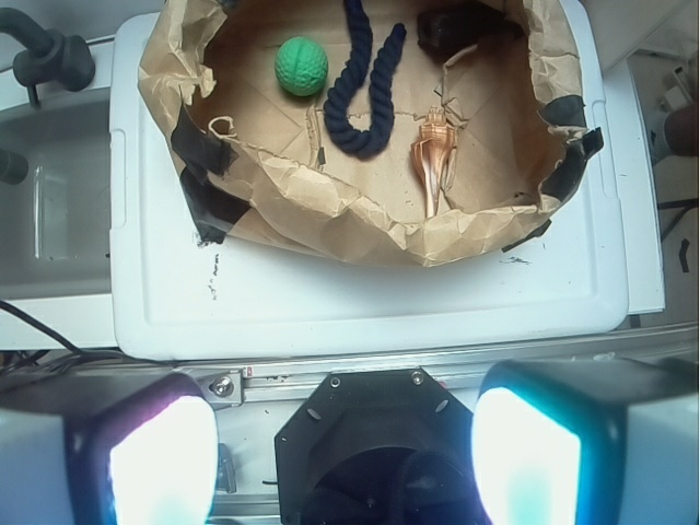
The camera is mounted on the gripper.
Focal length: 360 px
Query: From the camera, how far is the white worktop near (361,301)? Use a full sentence.
Result: The white worktop near (361,301) lies at roughly 289 millimeters from the camera.
Query: I'm wondering how far the white worktop near (361,301) is from the spot at (416,289). Use a full sentence.
Result: The straight-line distance between the spot at (416,289) and the white worktop near (361,301) is 45 millimeters.
Query: If you measured straight from the spot at (165,244) to the spot at (477,365) with a ruler, what would you get? Use a full sentence.
Result: As the crow flies, the spot at (165,244) to the spot at (477,365) is 270 millimeters.
Query: is the spot at (477,365) further away than 500 millimeters from cam
Yes or no?
Result: No.
Query: Guess how far the spot at (76,266) is from the lens. Use a full sentence.
Result: From where the picture was taken, the spot at (76,266) is about 290 millimeters away.
Query: Please report the distance between the lens and the spot at (81,129). Use a full sentence.
Result: From the lens, the spot at (81,129) is about 296 millimeters away.
Query: Distance between the spot at (124,90) and the spot at (596,321) please
Use a full sentence.
Result: The spot at (124,90) and the spot at (596,321) sit about 446 millimeters from each other.
Query: Check whether the distance from the camera to the spot at (165,244) exceeds 400 millimeters. Yes or no?
Result: No.
